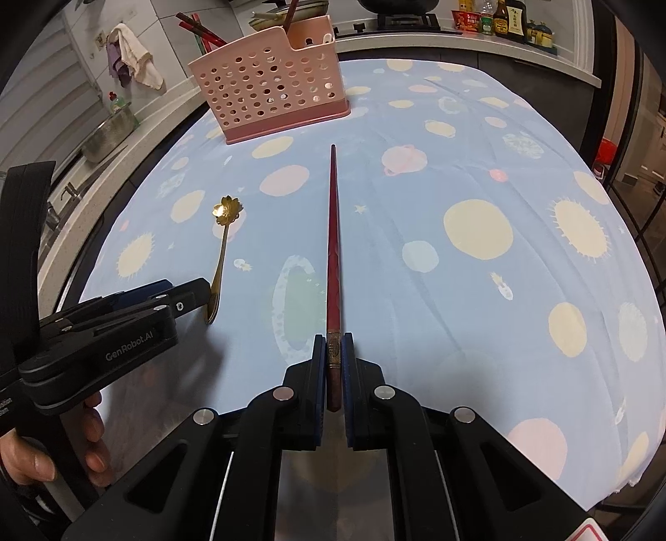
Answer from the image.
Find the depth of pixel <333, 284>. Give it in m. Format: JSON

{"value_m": 0.149}

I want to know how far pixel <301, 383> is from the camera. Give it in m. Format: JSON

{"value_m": 0.084}

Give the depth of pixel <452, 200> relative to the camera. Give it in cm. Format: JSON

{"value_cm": 17.2}

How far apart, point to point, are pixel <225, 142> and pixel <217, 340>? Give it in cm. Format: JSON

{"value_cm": 31.1}

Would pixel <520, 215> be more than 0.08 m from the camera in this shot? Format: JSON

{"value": true}

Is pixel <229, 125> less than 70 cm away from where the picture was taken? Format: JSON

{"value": true}

